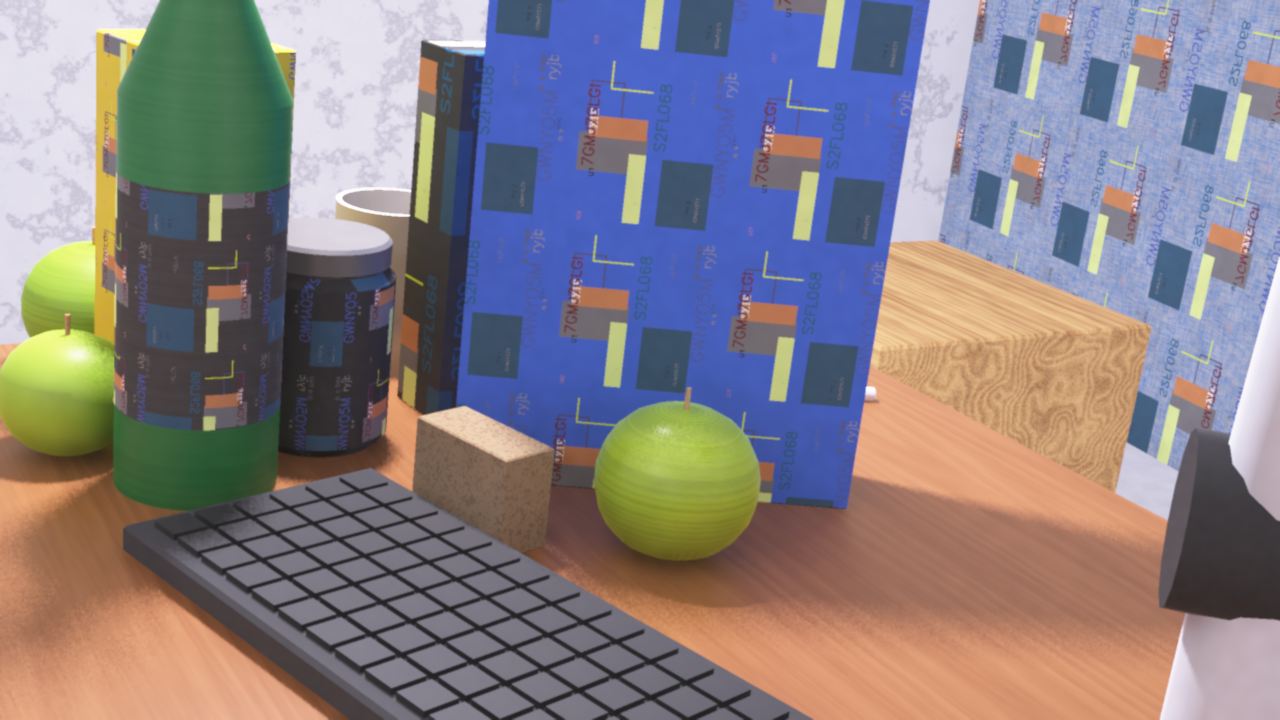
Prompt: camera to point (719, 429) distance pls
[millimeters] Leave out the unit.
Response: 725

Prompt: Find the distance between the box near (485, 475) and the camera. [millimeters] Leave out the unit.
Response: 720

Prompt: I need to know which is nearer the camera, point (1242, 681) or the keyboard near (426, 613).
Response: point (1242, 681)

